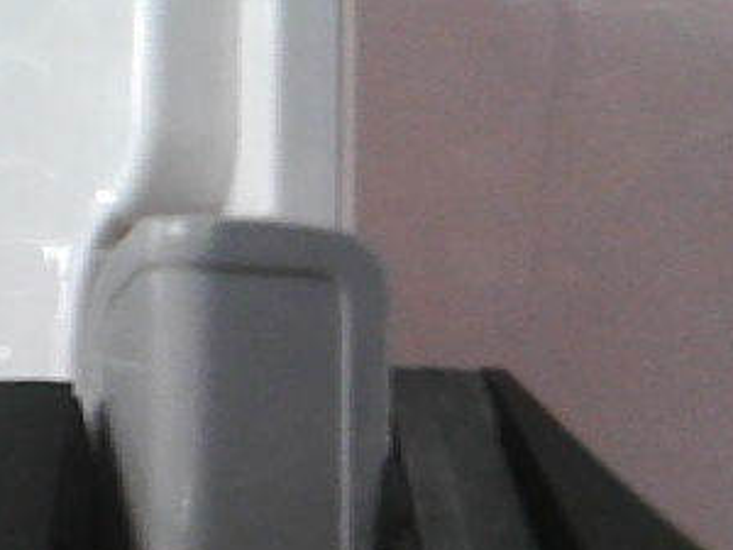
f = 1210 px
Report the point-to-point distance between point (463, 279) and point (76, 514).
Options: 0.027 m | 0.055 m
0.055 m
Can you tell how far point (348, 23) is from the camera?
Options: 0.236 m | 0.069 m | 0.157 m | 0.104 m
0.104 m
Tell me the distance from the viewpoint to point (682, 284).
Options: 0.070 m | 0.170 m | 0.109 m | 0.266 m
0.170 m
